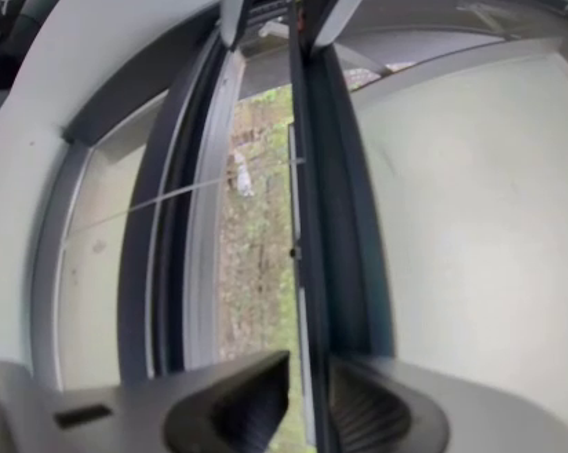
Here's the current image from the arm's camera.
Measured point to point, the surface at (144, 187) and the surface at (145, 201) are 2.5 centimetres apart.
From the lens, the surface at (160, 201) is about 18.2 centimetres away.
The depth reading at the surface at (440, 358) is 25.1 centimetres.
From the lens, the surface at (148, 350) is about 13.6 centimetres away.
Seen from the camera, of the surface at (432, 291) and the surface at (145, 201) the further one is the surface at (432, 291).
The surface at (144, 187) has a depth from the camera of 21.0 centimetres.
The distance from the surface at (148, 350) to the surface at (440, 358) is 41.3 centimetres.
